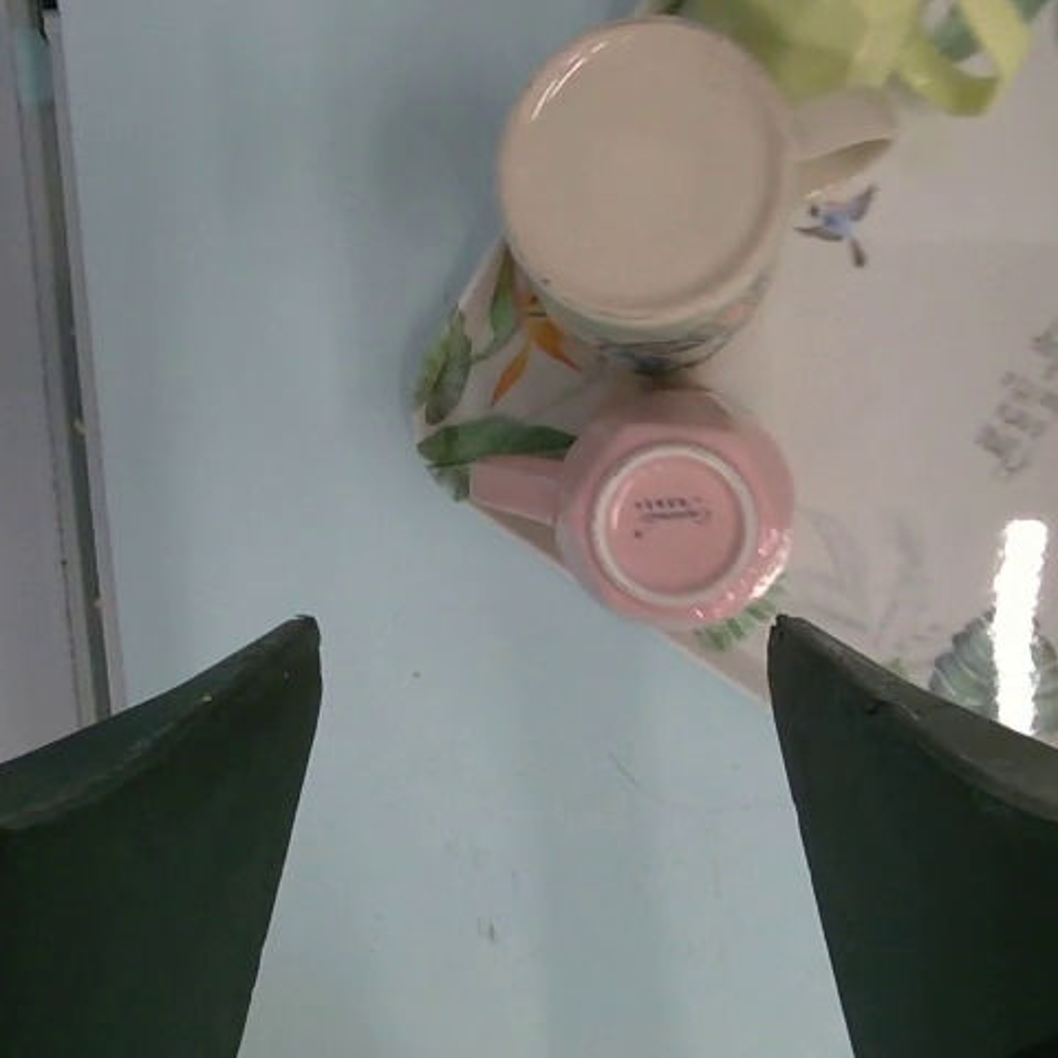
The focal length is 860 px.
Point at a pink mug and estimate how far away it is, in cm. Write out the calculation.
Pixel: (671, 501)
Edges: (579, 581), (720, 403)
Span in pixels = √((720 − 579)² + (581 − 403)²) = 227 px
True span ≈ 6.9 cm
Depth = focal length × true span ÷ span in pixels = 860 × 6.9 ÷ 227 = 26.1 cm
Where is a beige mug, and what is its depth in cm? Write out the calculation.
Pixel: (657, 164)
Edges: (545, 67), (776, 254)
Span in pixels = √((776 − 545)² + (254 − 67)²) = 297 px
True span ≈ 7.5 cm
Depth = focal length × true span ÷ span in pixels = 860 × 7.5 ÷ 297 = 21.7 cm
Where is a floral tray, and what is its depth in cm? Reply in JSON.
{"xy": [995, 353], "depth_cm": 33.5}
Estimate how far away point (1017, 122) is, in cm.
32.3
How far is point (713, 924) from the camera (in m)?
0.39
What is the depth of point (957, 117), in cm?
32.6
